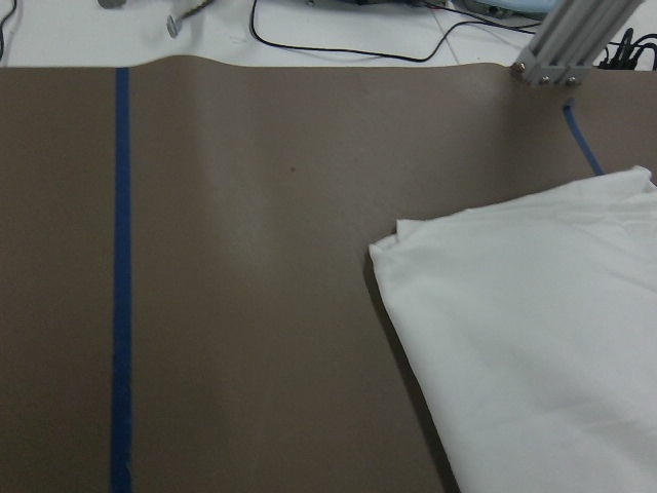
[INFO] depth reading for the shirt seen at [513, 340]: 32.4 cm
[INFO] camera depth of the point at [103, 102]: 36.1 cm
[INFO] the point at [64, 338] observed depth: 27.0 cm
[INFO] the point at [6, 428] or the point at [605, 438] farther away: the point at [605, 438]
[INFO] the point at [427, 220] camera range: 36.4 cm
[INFO] the point at [423, 359] distance to camera: 30.2 cm
[INFO] depth at the point at [577, 384]: 31.5 cm
